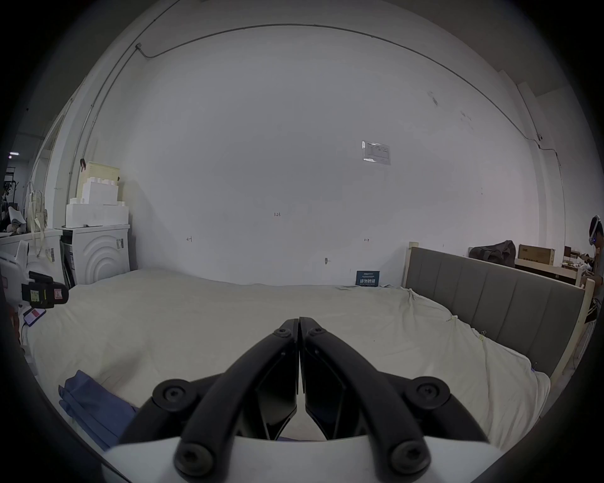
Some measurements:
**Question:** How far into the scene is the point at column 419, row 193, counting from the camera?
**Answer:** 45.8in

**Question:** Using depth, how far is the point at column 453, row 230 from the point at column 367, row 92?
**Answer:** 54.3in

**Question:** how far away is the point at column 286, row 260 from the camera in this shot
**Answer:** 46.1in

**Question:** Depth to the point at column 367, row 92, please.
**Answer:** 42.0in

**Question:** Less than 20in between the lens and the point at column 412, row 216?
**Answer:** no

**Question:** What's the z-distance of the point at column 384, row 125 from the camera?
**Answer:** 43.5in

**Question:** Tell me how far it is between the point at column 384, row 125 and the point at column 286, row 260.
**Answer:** 49.9in

